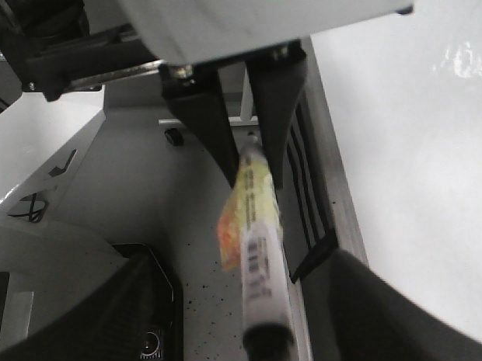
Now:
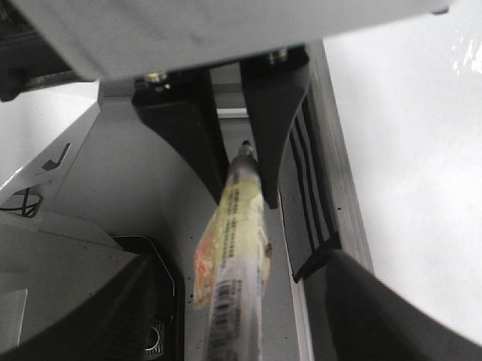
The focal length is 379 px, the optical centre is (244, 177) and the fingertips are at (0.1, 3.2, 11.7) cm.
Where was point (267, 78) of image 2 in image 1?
[273, 71]
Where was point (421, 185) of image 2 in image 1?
[407, 177]
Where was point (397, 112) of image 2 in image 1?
[383, 112]
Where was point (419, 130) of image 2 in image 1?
[404, 127]
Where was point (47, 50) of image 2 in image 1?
[90, 55]
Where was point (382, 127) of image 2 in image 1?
[371, 125]
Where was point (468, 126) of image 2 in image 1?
[447, 122]
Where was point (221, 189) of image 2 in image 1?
[235, 171]
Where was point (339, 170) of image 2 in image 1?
[332, 166]
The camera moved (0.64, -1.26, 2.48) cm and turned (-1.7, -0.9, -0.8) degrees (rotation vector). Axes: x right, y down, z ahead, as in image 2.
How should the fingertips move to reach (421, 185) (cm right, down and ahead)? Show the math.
Match in image 1: (407, 177)
Lens distortion: small
With the camera's turn undone = (407, 177) rotated by (1.7, 0.9, 0.8) degrees = (414, 168)
Shift in y = 168 - 185 = -17 px
Pixels from centre = 168 - 177 = -9 px
Depth = (focal length · move down - pixels from centre · move ahead) / shift = (379 · (-1.26) - (-9) · 2.48) / (-17) = (-477.54 - (-22.32)) / (-17) = -455.22 / (-17) = 26.8 cm
Right of the camera = (x - centre x) · depth / focal length = (421 - 244) · 26.8 / 379 = 12.5 cm
Down from the camera = (y - centre y) · depth / focal length = (185 - 177) · 26.8 / 379 = 0.6 cm
Offset = (right, down, depth) - fingertips = (12.5, 0.6, 26.8) - (0.1, 3.2, 11.7) = (12.4, -2.6, 15.1) cm
If I closed now, would that point be between the fingertips? no
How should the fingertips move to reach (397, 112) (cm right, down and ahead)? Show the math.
Match in image 1: (383, 112)
Lens distortion: small
With the camera's turn undone = (383, 112) rotated by (1.7, 0.9, 0.8) degrees = (392, 102)
Shift in y = 102 - 112 = -10 px
Pixels from centre = 102 - 177 = -75 px
Depth = (focal length · move down - pixels from centre · move ahead) / shift = (379 · (-1.26) - (-75) · 2.48) / (-10) = (-477.54 - (-186)) / (-10) = -291.54 / (-10) = 29.2 cm
Right of the camera = (x - centre x) · depth / focal length = (397 - 244) · 29.2 / 379 = 11.8 cm
Down from the camera = (y - centre y) · depth / focal length = (112 - 177) · 29.2 / 379 = -5.0 cm
Offset = (right, down, depth) - fingertips = (11.8, -5.0, 29.2) - (0.1, 3.2, 11.7) = (11.7, -8.2, 17.5) cm
If I closed now, would that point be between the fingertips? no
